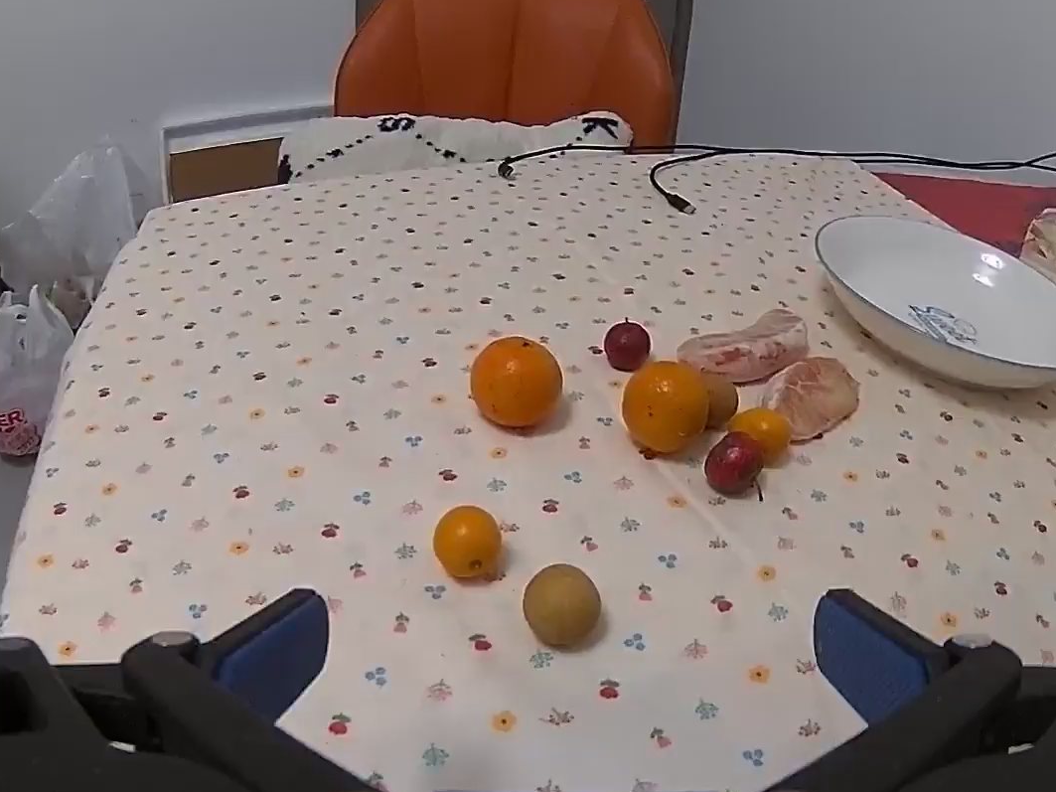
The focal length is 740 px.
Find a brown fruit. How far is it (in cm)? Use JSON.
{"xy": [561, 605], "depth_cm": 23.7}
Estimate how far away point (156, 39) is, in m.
1.354
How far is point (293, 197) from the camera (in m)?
0.560
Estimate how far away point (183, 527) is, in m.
0.271
